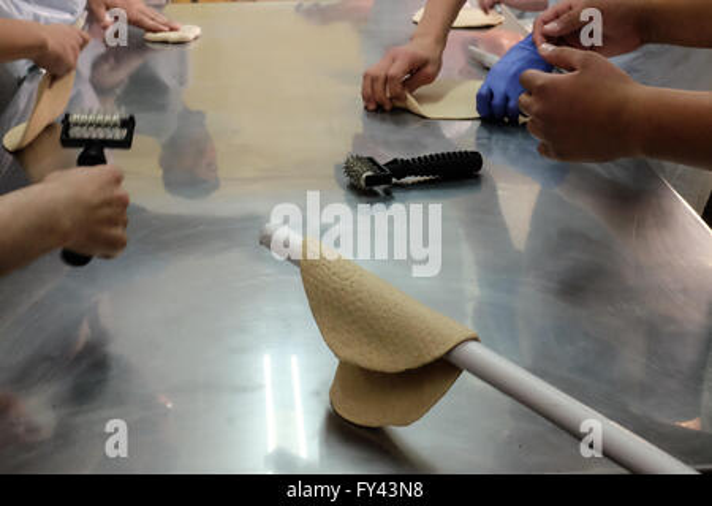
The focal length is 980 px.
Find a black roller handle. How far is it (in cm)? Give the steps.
Location: (84, 162)
Opposite edges: (73, 266), (94, 144)
Apparent size = √((94 - 73)² + (266 - 144)²) = 124 px
True size ≈ 12.2 cm
Depth = focal length · true size / apparent size = 980 · 12.2 / 124 = 96.4 cm
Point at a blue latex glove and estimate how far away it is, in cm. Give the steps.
Location: (508, 83)
Opposite edges: (486, 119), (532, 41)
Apparent size = √((532 - 486)² + (119 - 41)²) = 91 px
True size ≈ 10.9 cm
Depth = focal length · true size / apparent size = 980 · 10.9 / 91 = 117.4 cm
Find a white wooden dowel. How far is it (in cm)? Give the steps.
Location: (538, 396)
Opposite edges: (263, 231), (693, 472)
Apparent size = √((693 - 263)² + (472 - 231)²) = 493 px
True size ≈ 35.5 cm
Depth = focal length · true size / apparent size = 980 · 35.5 / 493 = 70.6 cm
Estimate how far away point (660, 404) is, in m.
0.801
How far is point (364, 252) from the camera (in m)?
0.951
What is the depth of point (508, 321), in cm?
87.1
